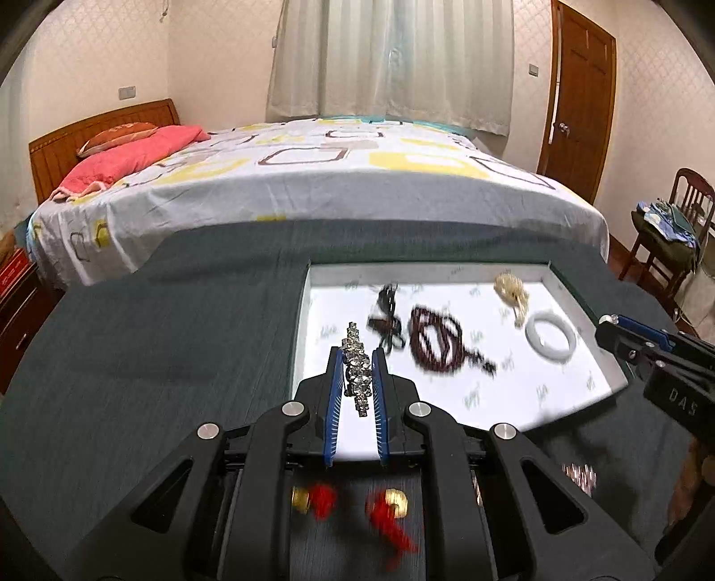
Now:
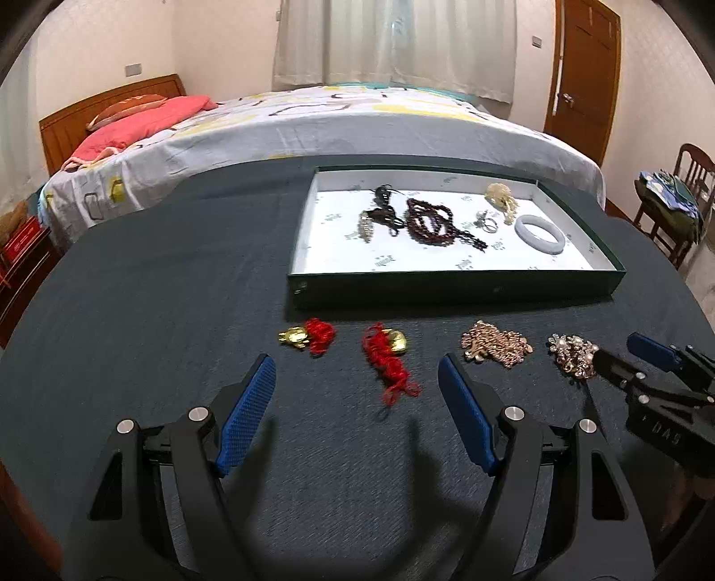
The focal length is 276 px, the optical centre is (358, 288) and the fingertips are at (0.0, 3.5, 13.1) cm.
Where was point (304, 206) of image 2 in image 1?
[297, 319]
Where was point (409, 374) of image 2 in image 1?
[410, 537]
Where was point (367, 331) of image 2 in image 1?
[369, 496]
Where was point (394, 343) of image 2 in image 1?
[396, 506]
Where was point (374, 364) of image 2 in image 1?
[376, 534]
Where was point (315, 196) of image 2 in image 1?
[308, 299]
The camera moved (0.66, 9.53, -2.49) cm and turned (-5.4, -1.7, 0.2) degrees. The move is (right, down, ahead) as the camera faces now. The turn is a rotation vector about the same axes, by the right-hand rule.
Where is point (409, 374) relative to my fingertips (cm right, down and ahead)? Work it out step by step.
Same point in image 1: (410, 537)
Lens distortion: too large to triangulate
Estimated depth ≈ 15.4 cm
Right of the camera ≈ 3.0 cm
Down from the camera ≈ 5.0 cm
From the fingertips = (right, down, depth) − fingertips = (3.0, 5.0, 15.4) − (0.0, 3.5, 13.1) = (3.0, 1.5, 2.3) cm
Is that point where the fingertips would close? no
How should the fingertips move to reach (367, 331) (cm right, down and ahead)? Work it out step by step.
Same point in image 1: (369, 496)
Lens distortion: too large to triangulate
Estimated depth ≈ 18.8 cm
Right of the camera = (x − centre x) × depth / focal length = (367 − 358) × 18.8 / 276 = 0.6 cm
Down from the camera = (y − centre y) × depth / focal length = (331 − 288) × 18.8 / 276 = 2.9 cm
From the fingertips = (right, down, depth) − fingertips = (0.6, 2.9, 18.8) − (0.0, 3.5, 13.1) = (0.6, -0.6, 5.7) cm
Is that point where the fingertips would close? no
